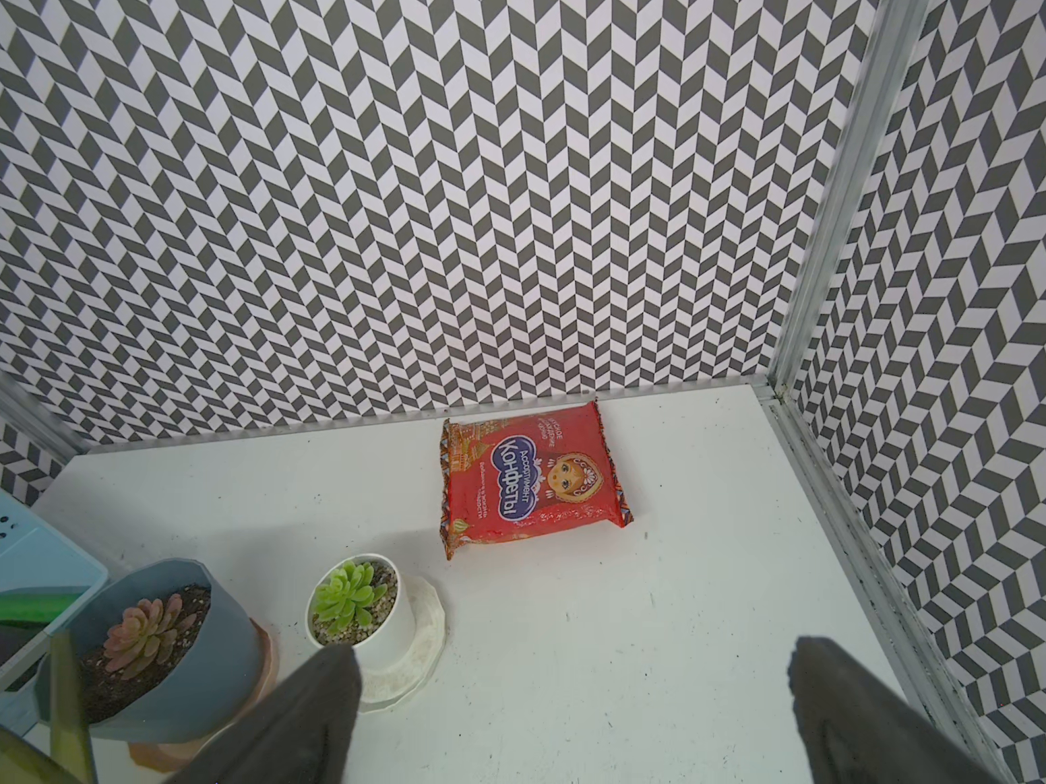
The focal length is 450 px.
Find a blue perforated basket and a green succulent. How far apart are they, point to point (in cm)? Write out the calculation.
Blue perforated basket: at (7, 552), depth ≈ 60.4 cm
Green succulent: at (344, 597), depth ≈ 43.3 cm
Gap across the image ≈ 52.4 cm
Depth gap = 60.4 − 43.3 = 17.1 cm
Total distance = √(gap across the image² + depth gap²) = √(52.4² + 17.1²) = 55.1 cm
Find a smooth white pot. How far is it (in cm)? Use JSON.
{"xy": [385, 647], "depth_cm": 43.5}
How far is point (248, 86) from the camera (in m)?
0.45
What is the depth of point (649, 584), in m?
0.53
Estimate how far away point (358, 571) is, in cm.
44.6
